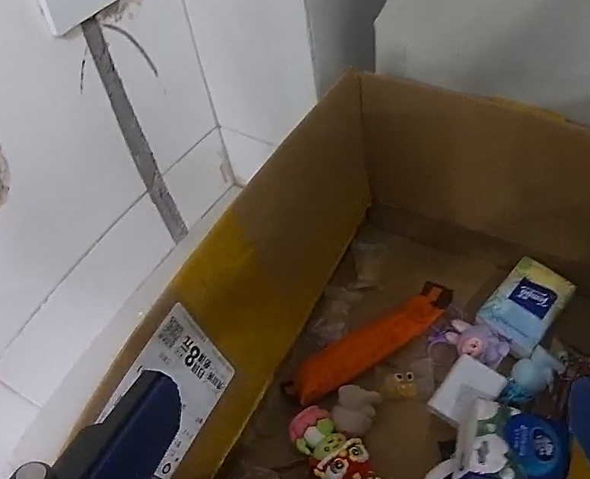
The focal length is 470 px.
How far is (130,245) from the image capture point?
16.47 inches

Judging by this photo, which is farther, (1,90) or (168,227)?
(168,227)

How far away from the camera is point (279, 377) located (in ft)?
0.977

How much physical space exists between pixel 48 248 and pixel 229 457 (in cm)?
21.1

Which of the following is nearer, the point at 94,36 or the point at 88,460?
the point at 88,460

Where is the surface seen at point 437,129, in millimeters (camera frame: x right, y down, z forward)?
(87, -68, 274)

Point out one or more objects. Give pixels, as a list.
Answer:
- orange pouch (365, 348)
- pale tissue pack (525, 298)
- blue tissue pack (525, 454)
- red doll charm (339, 454)

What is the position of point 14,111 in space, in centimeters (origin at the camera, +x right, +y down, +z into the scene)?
(-19.1, -8.2, 26.6)

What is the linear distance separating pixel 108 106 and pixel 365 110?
19.6 centimetres

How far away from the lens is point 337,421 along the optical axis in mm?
257

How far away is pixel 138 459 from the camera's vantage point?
8.4 centimetres

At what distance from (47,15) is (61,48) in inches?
1.05

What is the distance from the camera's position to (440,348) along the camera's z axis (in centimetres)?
28.2

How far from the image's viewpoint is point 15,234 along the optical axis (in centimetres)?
30.4

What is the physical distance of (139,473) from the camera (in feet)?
0.276

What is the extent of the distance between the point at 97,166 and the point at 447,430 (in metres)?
0.315

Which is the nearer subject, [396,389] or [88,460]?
[88,460]

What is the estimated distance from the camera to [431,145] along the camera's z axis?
0.939 feet
